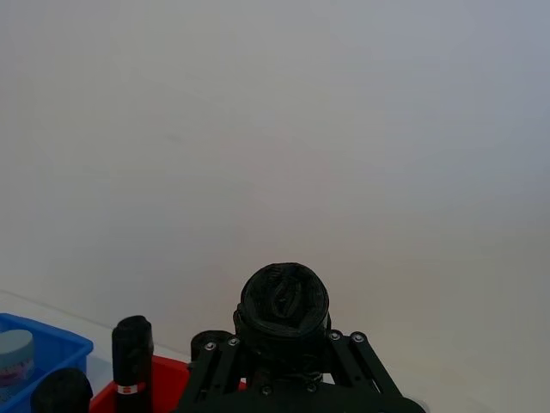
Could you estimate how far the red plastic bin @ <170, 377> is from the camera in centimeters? Its depth is about 43cm.
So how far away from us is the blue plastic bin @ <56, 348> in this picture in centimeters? That's 46cm.
